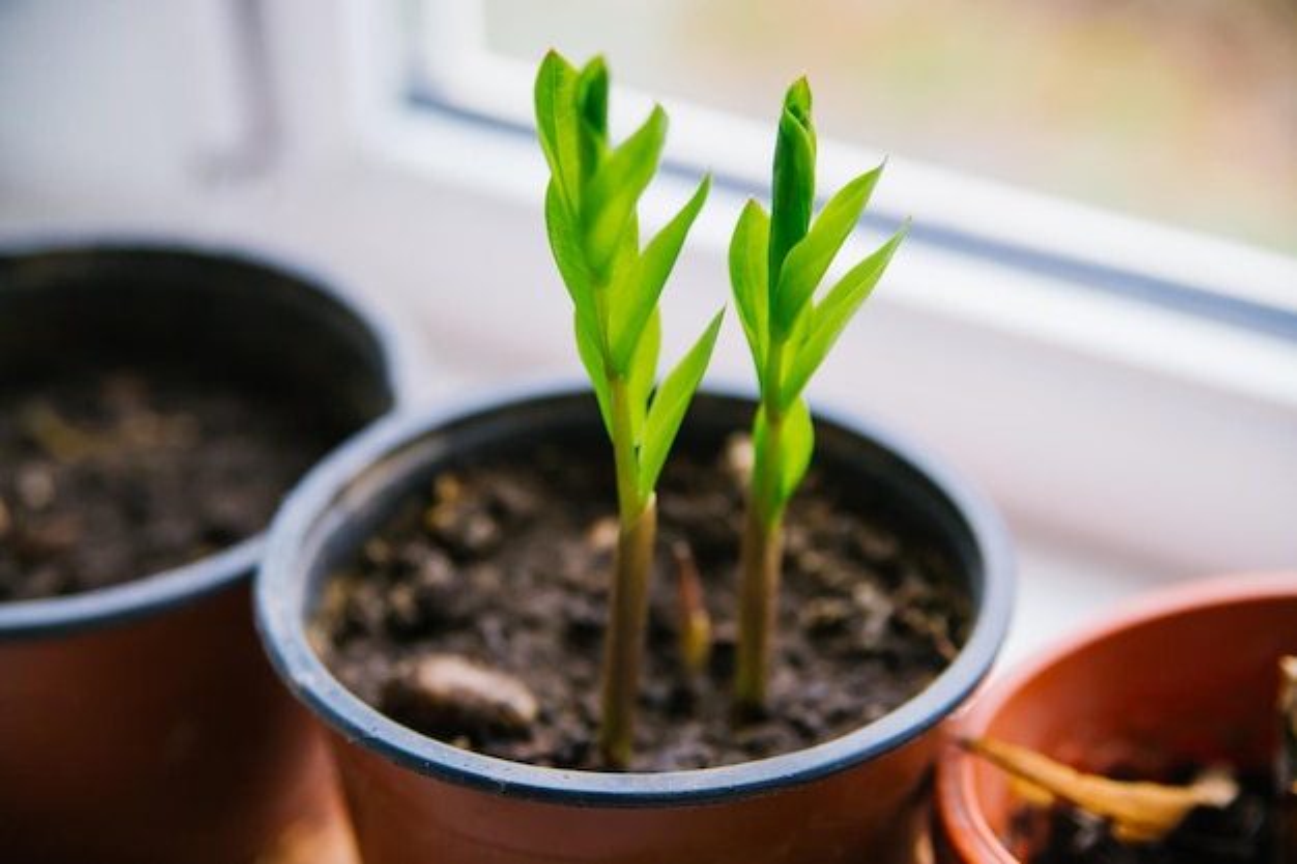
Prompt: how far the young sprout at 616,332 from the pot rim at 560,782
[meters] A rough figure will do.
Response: 0.07 m

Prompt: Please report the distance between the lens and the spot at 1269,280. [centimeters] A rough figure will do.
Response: 48 cm

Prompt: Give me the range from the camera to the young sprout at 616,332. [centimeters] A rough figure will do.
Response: 36 cm

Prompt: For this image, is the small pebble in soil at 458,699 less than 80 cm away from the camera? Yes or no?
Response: yes

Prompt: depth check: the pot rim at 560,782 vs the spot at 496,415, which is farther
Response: the spot at 496,415

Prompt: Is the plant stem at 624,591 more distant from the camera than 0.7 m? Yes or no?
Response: no

